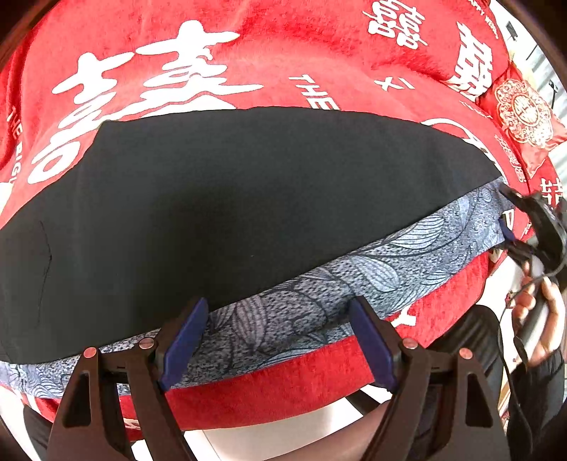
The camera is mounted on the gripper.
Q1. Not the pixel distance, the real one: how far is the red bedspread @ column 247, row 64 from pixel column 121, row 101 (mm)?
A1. 196 millimetres.

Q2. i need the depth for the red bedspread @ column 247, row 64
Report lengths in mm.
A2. 248 millimetres.

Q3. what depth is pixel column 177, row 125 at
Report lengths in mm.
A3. 144 millimetres.

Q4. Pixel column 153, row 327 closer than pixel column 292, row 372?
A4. Yes.

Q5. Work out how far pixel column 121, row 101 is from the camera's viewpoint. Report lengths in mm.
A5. 200 millimetres.

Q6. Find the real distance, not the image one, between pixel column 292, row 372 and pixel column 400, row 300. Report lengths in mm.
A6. 93 millimetres.

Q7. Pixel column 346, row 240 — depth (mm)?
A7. 138 millimetres.

